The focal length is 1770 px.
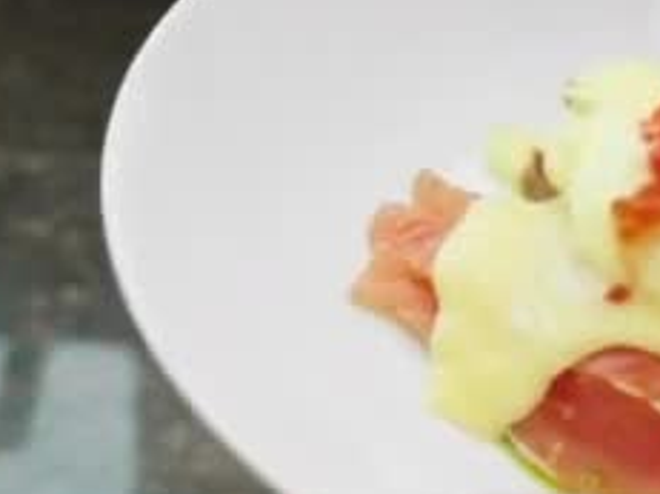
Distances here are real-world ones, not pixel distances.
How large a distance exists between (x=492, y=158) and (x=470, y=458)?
0.14 m

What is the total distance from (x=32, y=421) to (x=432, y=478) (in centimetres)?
52

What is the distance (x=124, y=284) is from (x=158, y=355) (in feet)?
0.08

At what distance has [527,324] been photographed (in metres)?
0.63

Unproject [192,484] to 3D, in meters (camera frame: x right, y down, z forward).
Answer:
(-0.08, 0.14, 1.02)

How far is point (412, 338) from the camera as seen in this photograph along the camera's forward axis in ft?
2.04

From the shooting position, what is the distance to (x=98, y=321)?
1093 millimetres

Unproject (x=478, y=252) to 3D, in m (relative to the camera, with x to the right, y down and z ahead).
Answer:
(0.05, 0.00, 0.64)

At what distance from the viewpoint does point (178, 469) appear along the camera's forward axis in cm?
103

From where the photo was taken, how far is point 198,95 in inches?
24.5

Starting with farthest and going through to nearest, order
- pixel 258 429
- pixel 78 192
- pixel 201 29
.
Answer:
1. pixel 78 192
2. pixel 201 29
3. pixel 258 429

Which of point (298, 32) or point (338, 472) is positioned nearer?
point (338, 472)

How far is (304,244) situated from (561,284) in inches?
3.7

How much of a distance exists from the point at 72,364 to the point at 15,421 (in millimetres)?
53

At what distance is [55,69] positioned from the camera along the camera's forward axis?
124 centimetres

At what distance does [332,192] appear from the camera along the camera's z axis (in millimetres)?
657

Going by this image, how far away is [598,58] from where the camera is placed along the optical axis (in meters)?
0.71

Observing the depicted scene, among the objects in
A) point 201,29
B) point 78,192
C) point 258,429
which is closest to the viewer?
point 258,429

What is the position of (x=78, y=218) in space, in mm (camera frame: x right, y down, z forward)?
(-164, -19, 1145)

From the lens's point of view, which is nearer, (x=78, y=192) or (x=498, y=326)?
(x=498, y=326)

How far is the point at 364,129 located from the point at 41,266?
0.49 m

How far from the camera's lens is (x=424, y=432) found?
0.59 metres

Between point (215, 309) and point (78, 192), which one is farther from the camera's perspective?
point (78, 192)
